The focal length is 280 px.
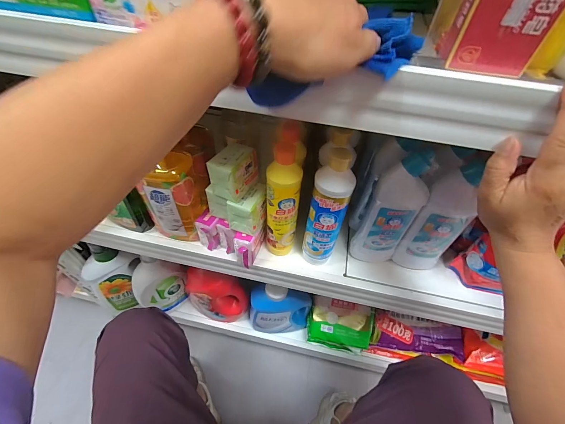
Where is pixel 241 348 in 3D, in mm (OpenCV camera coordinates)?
(-138, 465, 950)

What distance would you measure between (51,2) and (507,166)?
1.471 ft

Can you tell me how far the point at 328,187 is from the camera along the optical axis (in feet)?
1.29

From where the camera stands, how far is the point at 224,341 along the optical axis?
0.96 m

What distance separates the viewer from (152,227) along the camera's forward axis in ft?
1.84

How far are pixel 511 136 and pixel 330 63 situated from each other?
180 millimetres

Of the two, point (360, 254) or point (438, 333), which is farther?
point (438, 333)

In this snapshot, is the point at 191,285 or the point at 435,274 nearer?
the point at 435,274

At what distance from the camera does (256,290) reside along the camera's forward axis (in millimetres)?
743

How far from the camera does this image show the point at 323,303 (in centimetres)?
81.0

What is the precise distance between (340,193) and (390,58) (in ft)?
0.64

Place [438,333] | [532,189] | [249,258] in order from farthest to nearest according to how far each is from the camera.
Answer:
[438,333], [249,258], [532,189]

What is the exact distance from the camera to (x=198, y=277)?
719 millimetres

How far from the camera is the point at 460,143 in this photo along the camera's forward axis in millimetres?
268

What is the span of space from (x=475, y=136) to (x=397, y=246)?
29.1 centimetres

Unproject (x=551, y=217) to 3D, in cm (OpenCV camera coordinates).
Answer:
(24.4, 0.5, 25.3)

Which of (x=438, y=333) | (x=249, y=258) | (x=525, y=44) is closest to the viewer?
(x=525, y=44)

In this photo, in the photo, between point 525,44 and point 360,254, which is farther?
point 360,254

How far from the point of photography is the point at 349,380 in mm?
867

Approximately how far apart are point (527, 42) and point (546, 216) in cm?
14.8

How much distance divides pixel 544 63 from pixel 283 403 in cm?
99.5

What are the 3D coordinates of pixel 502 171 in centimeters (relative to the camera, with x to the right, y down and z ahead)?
(19.8, -3.7, 25.2)

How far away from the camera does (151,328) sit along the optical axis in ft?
1.84
